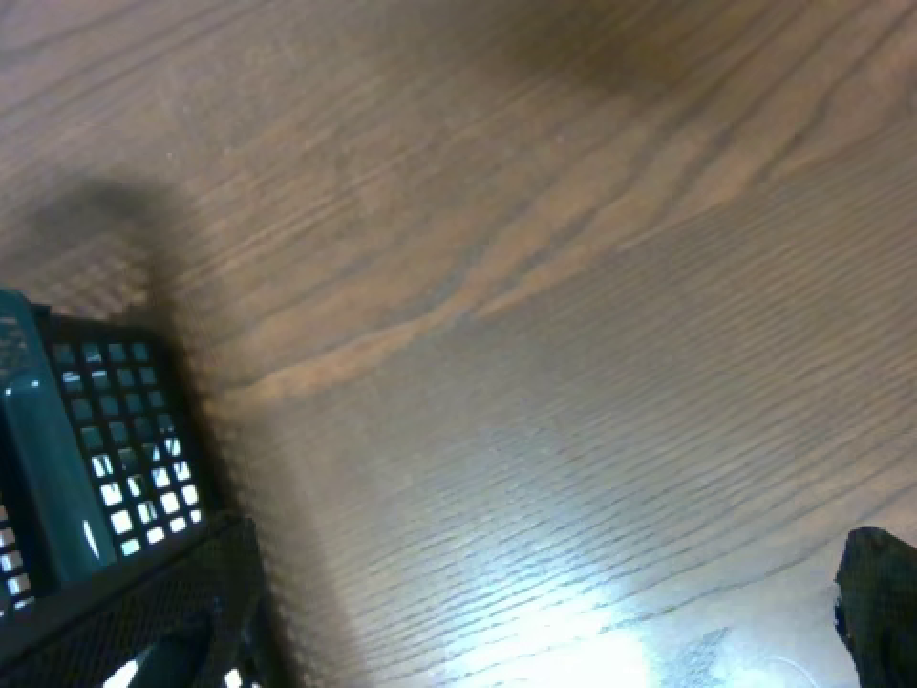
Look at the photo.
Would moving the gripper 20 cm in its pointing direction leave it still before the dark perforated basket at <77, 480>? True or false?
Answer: false
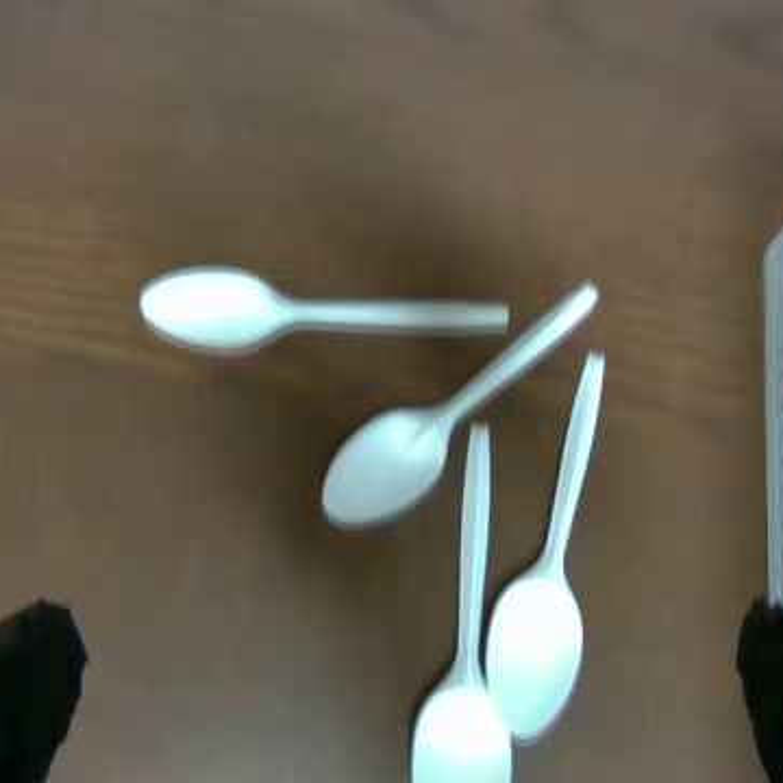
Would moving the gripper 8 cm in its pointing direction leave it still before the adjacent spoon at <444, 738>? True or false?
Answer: true
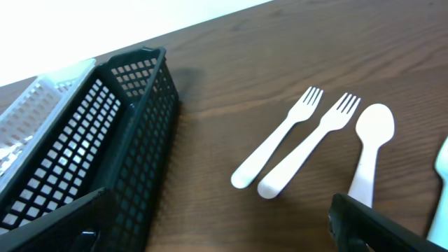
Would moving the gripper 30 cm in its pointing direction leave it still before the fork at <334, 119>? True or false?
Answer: false
